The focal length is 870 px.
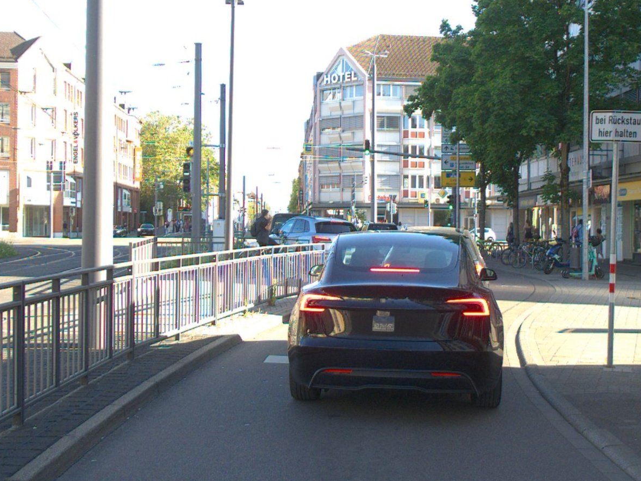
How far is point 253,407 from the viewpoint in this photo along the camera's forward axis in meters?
7.31

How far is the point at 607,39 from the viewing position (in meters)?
27.2

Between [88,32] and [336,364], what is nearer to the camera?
[336,364]

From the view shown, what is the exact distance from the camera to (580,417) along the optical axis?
7.11 metres

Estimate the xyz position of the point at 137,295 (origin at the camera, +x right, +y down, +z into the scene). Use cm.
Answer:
(-186, 53, 894)

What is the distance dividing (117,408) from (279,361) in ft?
10.6

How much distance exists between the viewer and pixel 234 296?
489 inches

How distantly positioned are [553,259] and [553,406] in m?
22.2

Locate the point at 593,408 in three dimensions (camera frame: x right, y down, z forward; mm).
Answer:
(2287, 1344, 7301)

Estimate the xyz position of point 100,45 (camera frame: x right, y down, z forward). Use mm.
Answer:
(-2425, -2046, 9631)

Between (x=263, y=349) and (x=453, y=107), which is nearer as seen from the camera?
(x=263, y=349)

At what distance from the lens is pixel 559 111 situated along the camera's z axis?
94.2 feet

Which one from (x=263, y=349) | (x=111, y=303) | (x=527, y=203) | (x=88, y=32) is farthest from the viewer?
(x=527, y=203)

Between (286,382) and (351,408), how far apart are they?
1.80m

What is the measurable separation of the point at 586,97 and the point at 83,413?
22.4m

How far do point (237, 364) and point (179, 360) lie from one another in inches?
29.1

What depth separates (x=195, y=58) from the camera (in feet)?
84.0

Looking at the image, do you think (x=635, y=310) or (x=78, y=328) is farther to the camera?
(x=635, y=310)

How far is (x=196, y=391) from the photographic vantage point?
798 cm

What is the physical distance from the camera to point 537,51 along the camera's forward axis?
2719 cm

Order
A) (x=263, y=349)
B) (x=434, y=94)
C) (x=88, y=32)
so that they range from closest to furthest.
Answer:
(x=88, y=32)
(x=263, y=349)
(x=434, y=94)

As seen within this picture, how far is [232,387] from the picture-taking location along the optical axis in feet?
27.0

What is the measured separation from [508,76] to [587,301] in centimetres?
1227
